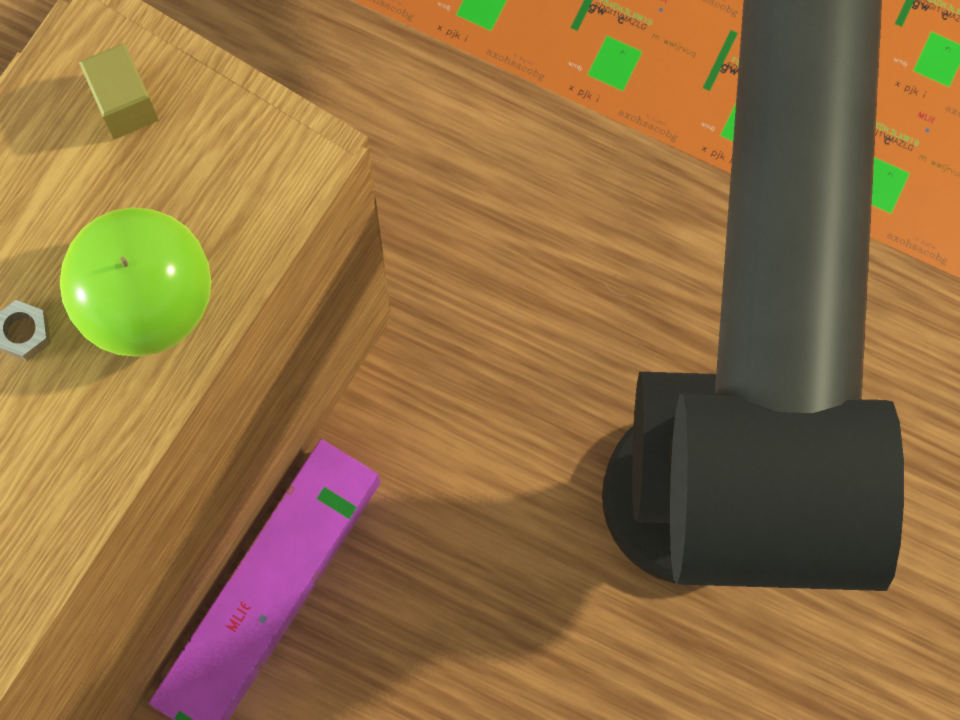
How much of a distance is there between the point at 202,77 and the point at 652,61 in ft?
4.496

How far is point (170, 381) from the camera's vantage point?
115.8 cm

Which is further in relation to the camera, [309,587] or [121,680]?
[309,587]

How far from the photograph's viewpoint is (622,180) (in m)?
1.586

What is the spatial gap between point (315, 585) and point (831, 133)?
0.576 metres

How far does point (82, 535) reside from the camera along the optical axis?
1141 mm

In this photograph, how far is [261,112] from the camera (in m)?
1.189

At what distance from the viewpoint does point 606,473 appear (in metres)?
1.509

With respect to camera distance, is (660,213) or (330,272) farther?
(660,213)

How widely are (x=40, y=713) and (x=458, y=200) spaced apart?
1.698ft

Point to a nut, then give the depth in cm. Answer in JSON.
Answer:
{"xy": [36, 340], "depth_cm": 114.8}

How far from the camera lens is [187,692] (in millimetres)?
1468

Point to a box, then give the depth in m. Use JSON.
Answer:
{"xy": [267, 587], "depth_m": 1.483}

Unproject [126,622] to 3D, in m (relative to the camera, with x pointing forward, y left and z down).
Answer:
(1.305, 0.204, 0.152)

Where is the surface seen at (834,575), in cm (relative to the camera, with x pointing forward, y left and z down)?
(104.5, -16.4, 10.0)

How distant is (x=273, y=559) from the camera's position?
4.878 ft

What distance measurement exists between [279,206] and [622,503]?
16.45 inches

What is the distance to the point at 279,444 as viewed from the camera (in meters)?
1.437

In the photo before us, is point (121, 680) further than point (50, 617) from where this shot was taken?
Yes
